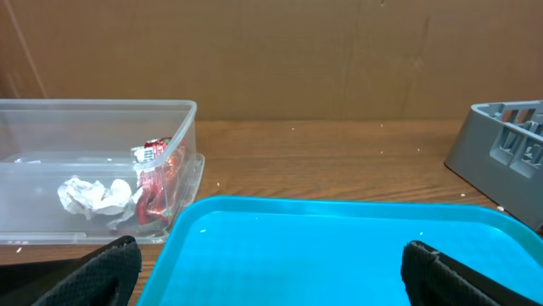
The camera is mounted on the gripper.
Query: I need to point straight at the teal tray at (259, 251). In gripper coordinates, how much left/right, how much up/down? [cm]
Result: 1.4 cm left, 15.5 cm down.
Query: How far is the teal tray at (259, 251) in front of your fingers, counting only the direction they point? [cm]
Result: 15.2 cm.
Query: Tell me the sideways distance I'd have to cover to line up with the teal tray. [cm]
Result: 1.4 cm left.
